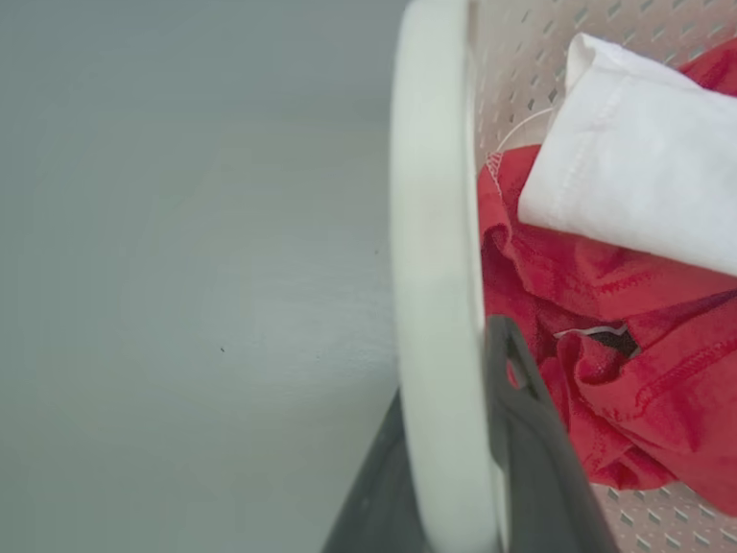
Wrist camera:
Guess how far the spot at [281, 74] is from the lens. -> Estimated at 24.2 centimetres.
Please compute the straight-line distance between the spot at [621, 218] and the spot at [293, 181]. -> The distance is about 15.8 centimetres.
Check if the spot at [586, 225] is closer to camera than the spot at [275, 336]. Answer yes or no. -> Yes
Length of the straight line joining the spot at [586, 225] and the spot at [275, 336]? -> About 15.5 centimetres.
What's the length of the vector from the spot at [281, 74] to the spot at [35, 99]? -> I'd say 11.3 centimetres.
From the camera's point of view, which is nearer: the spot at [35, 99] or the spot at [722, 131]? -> The spot at [722, 131].
